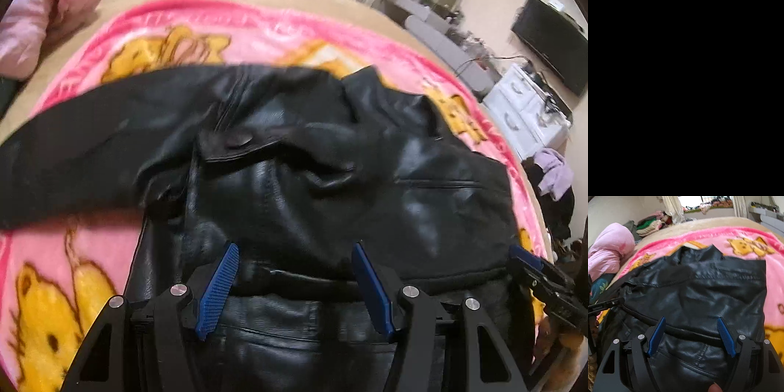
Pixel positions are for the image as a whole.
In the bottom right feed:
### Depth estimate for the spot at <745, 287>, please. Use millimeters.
The depth is 134 millimeters.

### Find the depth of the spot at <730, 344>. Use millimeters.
Looks like 62 millimeters.

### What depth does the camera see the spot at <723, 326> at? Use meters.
Estimated at 0.086 meters.

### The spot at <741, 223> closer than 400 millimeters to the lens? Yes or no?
No.

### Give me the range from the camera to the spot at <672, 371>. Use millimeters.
Somewhere near 107 millimeters.

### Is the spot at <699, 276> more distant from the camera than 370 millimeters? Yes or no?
No.

